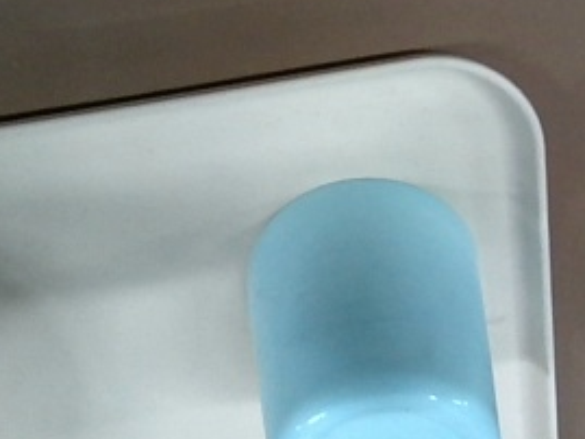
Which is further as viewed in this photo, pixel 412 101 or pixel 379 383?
pixel 412 101

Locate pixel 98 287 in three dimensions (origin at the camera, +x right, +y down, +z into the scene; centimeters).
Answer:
(-6.2, 2.2, 28.2)

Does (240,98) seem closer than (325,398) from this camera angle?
No

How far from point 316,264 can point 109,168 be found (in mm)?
72

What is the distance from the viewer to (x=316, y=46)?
0.247m

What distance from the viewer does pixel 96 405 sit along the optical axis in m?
0.306

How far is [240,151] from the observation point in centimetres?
25.9

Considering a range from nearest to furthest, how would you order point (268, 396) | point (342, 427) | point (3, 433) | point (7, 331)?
1. point (342, 427)
2. point (268, 396)
3. point (7, 331)
4. point (3, 433)

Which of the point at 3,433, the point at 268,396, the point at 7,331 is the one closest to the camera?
the point at 268,396

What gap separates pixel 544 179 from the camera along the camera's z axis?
26.5 centimetres

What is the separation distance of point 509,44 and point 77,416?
194mm

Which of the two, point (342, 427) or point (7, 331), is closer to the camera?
point (342, 427)

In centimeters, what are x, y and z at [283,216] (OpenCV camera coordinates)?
(-0.2, -0.1, 26.4)

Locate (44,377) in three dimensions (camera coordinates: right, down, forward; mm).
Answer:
(-83, 53, 299)

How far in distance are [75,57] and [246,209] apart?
6.9cm

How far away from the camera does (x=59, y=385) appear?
30.1cm

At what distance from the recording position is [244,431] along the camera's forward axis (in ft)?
1.030

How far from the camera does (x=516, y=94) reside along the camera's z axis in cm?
24.8

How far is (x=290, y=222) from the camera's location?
25.9 cm

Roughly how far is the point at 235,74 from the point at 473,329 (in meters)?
0.101

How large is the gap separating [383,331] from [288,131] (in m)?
0.074

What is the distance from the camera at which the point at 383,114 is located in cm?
25.3

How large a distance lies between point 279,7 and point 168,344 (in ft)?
0.399
